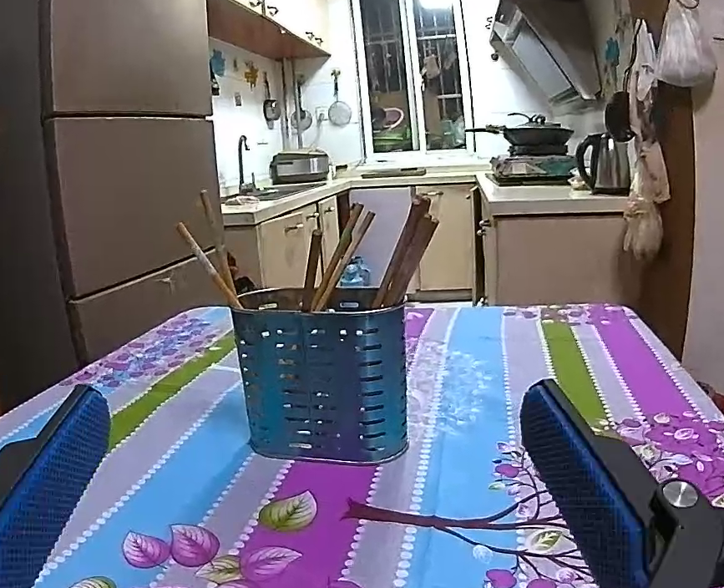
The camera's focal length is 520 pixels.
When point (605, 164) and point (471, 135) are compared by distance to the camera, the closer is point (605, 164).
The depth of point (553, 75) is 2.13 m.
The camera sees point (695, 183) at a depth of 1.15 m.
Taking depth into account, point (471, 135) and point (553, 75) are 1.25 m apart.
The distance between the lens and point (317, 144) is 3.43 m.
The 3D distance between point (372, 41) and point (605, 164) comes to 2.30 m.
